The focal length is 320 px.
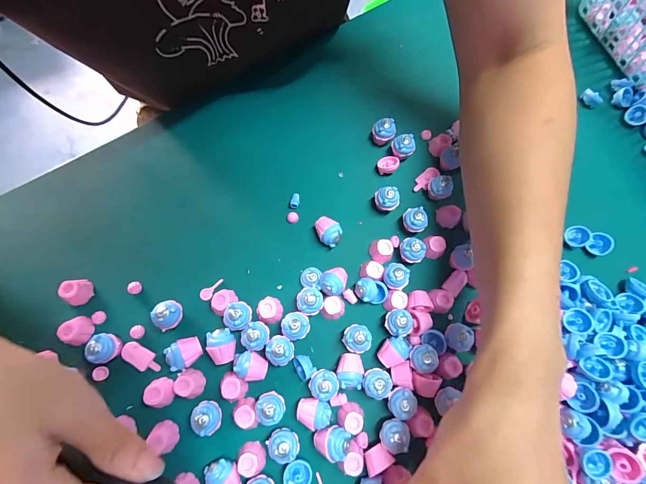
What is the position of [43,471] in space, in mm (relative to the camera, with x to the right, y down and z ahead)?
(-122, 100, 139)

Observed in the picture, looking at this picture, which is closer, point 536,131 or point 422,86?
point 536,131

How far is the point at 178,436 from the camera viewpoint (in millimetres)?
226

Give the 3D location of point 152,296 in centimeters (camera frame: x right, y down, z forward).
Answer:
(-13.6, 4.4, 25.5)

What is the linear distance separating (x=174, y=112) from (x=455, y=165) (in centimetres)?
26.8

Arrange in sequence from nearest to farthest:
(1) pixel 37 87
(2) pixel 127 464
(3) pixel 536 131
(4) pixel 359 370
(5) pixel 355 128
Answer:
(2) pixel 127 464 → (3) pixel 536 131 → (4) pixel 359 370 → (5) pixel 355 128 → (1) pixel 37 87

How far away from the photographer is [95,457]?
15.9 centimetres

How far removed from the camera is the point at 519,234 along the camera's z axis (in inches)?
7.12

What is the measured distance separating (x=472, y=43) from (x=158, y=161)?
0.902 feet

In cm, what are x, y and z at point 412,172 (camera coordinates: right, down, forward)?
(8.4, -6.6, 29.9)

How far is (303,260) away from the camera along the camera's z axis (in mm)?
270

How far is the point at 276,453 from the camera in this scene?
20.7 centimetres

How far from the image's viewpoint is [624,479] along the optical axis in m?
0.21

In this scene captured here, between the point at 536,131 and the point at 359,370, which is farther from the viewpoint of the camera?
the point at 359,370

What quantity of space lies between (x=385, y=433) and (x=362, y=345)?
0.194 ft

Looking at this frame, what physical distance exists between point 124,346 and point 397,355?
0.666ft

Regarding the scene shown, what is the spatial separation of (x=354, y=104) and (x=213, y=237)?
0.19m

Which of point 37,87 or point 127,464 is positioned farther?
point 37,87

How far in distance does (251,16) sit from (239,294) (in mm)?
214

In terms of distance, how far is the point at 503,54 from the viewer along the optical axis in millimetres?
212

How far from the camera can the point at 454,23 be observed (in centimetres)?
22.8

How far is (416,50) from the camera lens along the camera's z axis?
0.34 meters

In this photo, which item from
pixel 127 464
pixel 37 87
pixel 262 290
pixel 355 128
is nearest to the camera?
pixel 127 464
